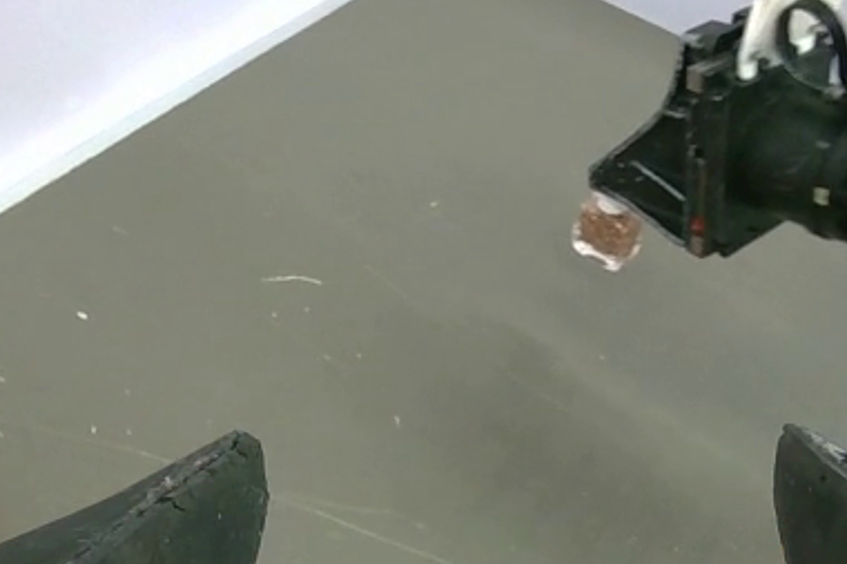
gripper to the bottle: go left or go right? Right.
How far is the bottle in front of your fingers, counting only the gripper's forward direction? ~273 millimetres.
